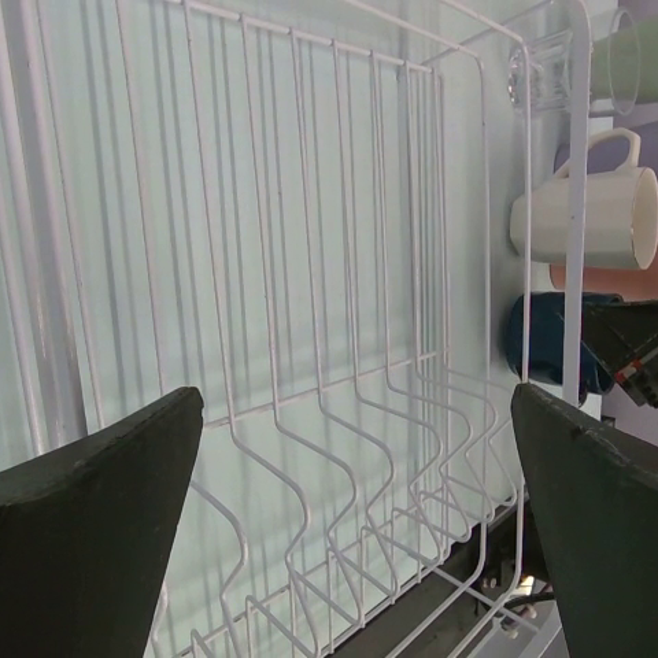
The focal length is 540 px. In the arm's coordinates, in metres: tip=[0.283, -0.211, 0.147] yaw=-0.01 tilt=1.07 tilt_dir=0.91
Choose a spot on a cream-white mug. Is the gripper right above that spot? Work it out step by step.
Cream-white mug: pixel (623, 198)
Where the gripper would land: (131, 351)
Gap right in the picture ≈ 0.345 m
Gap up in the picture ≈ 0.092 m
Picture right, in the arm's axes = (cos(yaw), sin(yaw)) = (cos(-0.01), sin(-0.01)) = (1.000, -0.010)
Picture up, in the arm's axes = (-sin(yaw), cos(yaw)) = (0.010, 1.000)
Move = gap right × picture right + gap up × picture up = 0.345 × (1.000, -0.010) + 0.092 × (0.010, 1.000) = (0.346, 0.089) m
Target = tip + move = (0.283, -0.211) + (0.346, 0.089) = (0.629, -0.122) m
Length of the move = √(0.346² + 0.089²) = 0.357 m
Lined up (within 0.02 m)? 0.357 ≥ 0.02, so no
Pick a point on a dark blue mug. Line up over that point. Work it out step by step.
Dark blue mug: pixel (546, 305)
Where the gripper would land: (131, 351)
Gap right in the picture ≈ 0.358 m
Gap up in the picture ≈ 0.006 m
Picture right, in the arm's axes = (cos(yaw), sin(yaw)) = (cos(-0.01), sin(-0.01)) = (1.000, -0.010)
Picture up, in the arm's axes = (-sin(yaw), cos(yaw)) = (0.010, 1.000)
Move = gap right × picture right + gap up × picture up = 0.358 × (1.000, -0.010) + 0.006 × (0.010, 1.000) = (0.358, 0.002) m
Target = tip + move = (0.283, -0.211) + (0.358, 0.002) = (0.641, -0.209) m
Length of the move = √(0.358² + 0.002²) = 0.358 m
Lined up before the move (within 0.02 m)? 0.358 ≥ 0.02, so no
